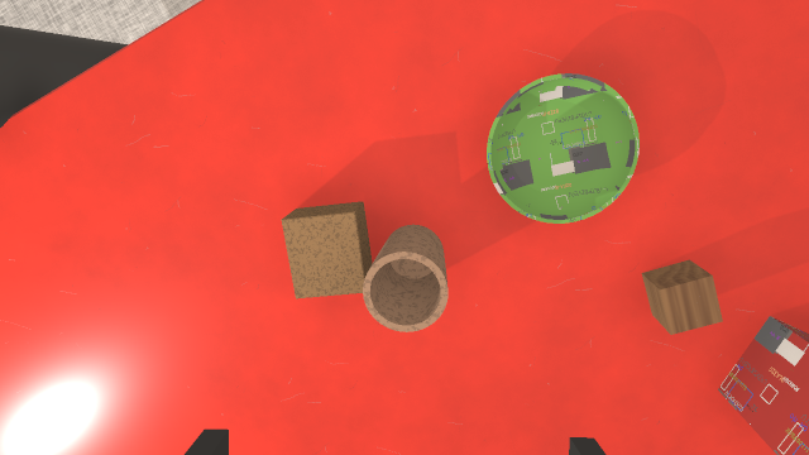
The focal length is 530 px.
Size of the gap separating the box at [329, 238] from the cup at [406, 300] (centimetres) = 0.8 cm
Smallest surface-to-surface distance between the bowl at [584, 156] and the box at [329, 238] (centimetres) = 9.8 cm
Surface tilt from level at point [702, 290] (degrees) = 0 deg
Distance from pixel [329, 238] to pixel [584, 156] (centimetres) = 19.4 cm
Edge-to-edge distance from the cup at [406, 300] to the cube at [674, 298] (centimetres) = 15.1 cm
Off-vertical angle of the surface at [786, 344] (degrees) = 0 deg
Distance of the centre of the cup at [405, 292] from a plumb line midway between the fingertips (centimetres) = 4.0 cm
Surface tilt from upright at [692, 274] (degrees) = 2 deg
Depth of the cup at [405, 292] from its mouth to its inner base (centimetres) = 8.0 cm
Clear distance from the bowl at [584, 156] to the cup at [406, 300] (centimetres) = 5.7 cm
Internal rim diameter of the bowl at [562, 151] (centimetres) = 9.7 cm
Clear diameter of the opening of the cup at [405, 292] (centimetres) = 4.5 cm
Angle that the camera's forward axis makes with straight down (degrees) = 15 deg
